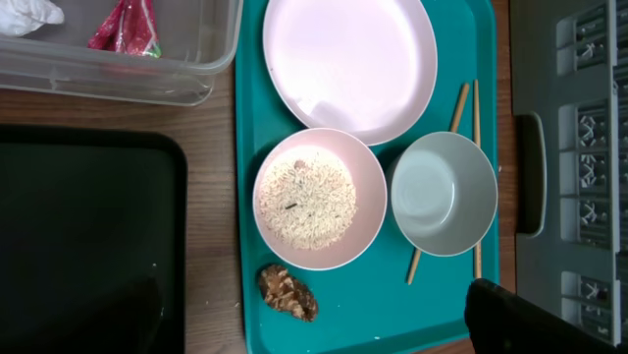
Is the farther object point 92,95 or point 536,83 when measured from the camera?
point 536,83

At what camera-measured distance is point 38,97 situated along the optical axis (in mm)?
241

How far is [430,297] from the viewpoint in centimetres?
36.5

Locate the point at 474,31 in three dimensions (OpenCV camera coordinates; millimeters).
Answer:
(193, -177, 383)

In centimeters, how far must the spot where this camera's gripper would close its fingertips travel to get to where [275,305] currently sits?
20.6

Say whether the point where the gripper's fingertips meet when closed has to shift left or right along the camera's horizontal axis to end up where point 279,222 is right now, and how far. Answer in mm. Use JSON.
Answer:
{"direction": "left", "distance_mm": 31}

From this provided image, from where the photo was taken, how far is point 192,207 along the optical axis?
0.917 ft

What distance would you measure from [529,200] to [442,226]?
0.15m

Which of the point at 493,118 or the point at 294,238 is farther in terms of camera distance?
the point at 493,118

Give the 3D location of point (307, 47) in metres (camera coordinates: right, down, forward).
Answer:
(-0.007, -0.125, 0.306)

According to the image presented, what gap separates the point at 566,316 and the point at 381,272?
0.749ft

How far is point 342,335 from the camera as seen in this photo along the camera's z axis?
1.074 feet

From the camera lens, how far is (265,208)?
283 mm

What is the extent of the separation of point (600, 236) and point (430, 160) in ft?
0.64

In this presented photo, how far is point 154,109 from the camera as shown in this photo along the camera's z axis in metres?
0.27

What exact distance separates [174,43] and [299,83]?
0.370 ft

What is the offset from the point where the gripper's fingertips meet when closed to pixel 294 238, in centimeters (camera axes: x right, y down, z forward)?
(-1.7, 2.1, 19.4)

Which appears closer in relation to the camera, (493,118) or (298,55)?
(298,55)

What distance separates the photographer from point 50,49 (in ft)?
0.52

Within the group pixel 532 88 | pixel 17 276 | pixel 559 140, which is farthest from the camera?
pixel 532 88

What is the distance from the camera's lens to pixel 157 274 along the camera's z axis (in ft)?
0.88

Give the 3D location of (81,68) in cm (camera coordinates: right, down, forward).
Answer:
(-17.2, -8.1, 23.3)

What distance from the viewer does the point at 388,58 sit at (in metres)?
0.34

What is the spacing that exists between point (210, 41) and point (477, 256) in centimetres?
37.3

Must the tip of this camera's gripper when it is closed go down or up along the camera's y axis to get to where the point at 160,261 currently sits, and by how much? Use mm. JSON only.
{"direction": "down", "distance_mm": 36}

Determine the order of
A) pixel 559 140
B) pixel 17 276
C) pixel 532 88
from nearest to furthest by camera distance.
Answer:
1. pixel 17 276
2. pixel 559 140
3. pixel 532 88

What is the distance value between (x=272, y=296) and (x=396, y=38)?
287 millimetres
